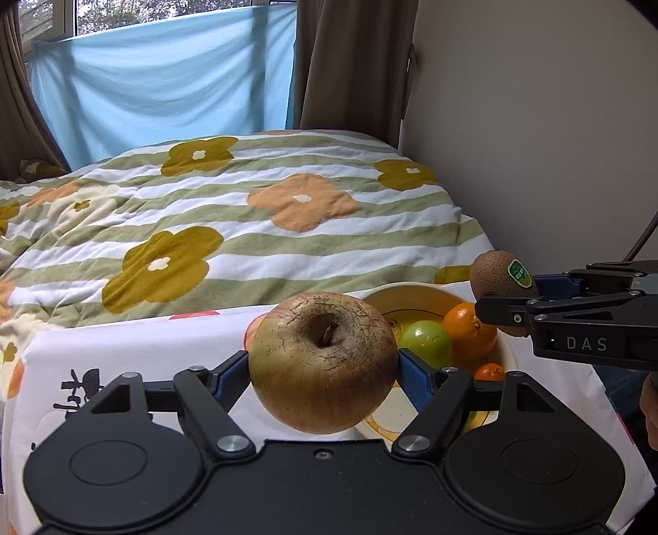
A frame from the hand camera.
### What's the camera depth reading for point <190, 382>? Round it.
4 inches.

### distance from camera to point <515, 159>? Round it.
30 inches.

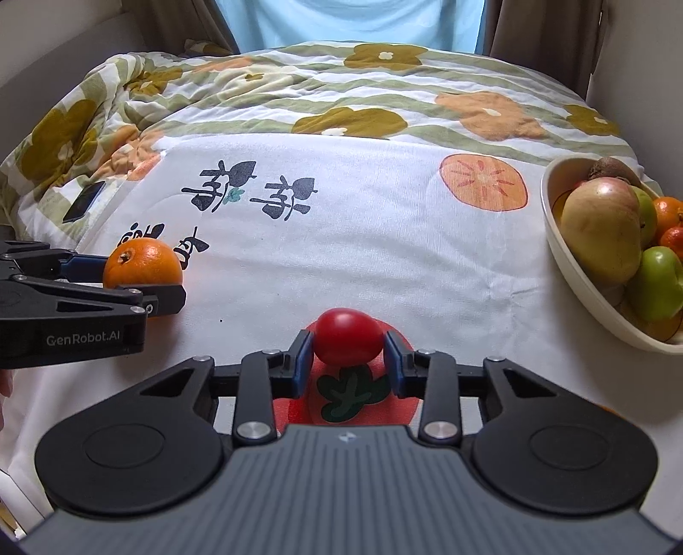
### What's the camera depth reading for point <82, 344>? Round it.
3 inches.

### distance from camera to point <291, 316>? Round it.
7 inches.

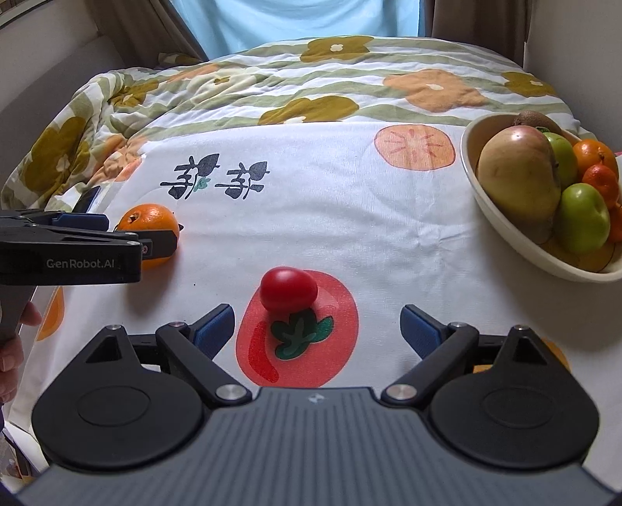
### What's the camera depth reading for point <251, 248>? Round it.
9 inches.

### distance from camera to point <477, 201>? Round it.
8 inches.

